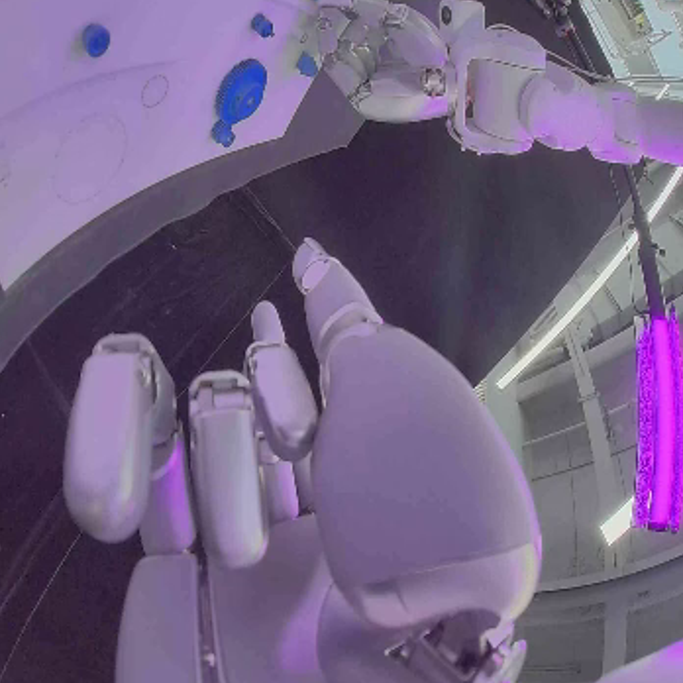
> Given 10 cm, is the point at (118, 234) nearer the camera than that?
no
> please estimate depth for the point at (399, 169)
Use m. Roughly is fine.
0.89 m
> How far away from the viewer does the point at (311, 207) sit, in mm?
990 mm
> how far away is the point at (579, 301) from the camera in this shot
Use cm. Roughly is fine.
178 cm
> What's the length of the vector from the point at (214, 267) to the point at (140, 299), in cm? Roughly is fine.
26 cm
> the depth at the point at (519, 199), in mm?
879 mm
